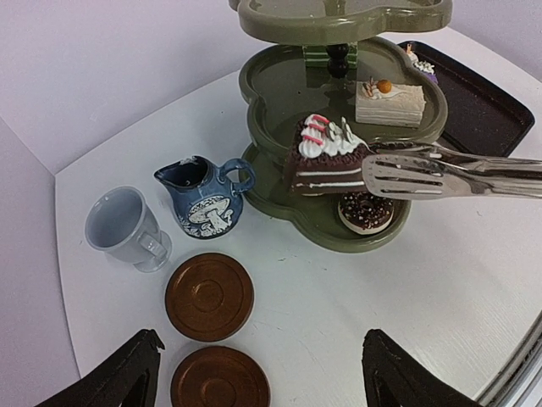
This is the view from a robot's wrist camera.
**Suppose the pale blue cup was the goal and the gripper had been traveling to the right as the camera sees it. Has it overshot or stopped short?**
overshot

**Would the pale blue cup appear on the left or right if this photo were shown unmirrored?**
left

